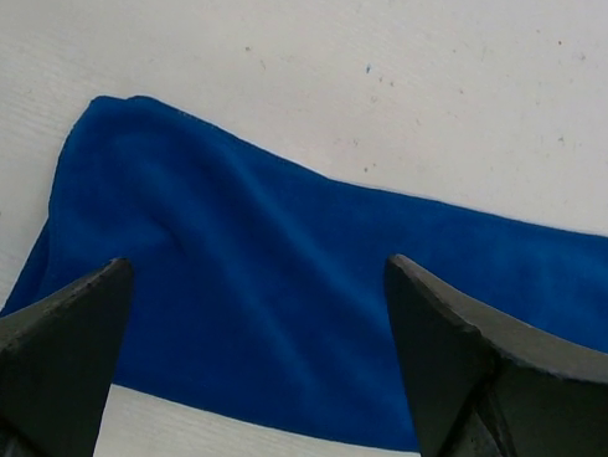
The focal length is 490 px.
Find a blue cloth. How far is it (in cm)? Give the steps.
Location: (257, 253)
Edge pixels: (310, 435), (381, 190)
Apparent span = sqrt((381 - 310)^2 + (435 - 190)^2) = 255 px
Physical span: about 14.8 cm
Distance = focal length * physical span / apparent span = 490 * 14.8 / 255 = 28.4 cm
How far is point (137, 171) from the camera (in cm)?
25.8
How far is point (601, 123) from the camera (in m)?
0.360
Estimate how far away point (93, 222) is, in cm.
25.0
